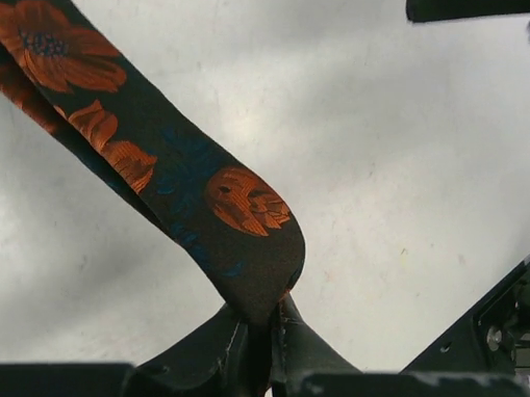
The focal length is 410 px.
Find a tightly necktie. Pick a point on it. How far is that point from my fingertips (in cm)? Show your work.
Where the fingertips would meet: at (265, 293), depth: about 14.9 cm
Tightly necktie: at (36, 49), depth: about 11.9 cm
Forward = object depth - fingertip depth = 11.9 - 14.9 = -3.0 cm
Right of the fingertips: about -6.6 cm
Down from the fingertips: about -7.5 cm
Straight-line distance = sqrt(forward^2 + right^2 + down^2) = sqrt((-3.0)^2 + (-6.6)^2 + (-7.5)^2) = 10.4 cm
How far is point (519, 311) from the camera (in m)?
0.497
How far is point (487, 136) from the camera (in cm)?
50.3
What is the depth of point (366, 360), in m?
0.374
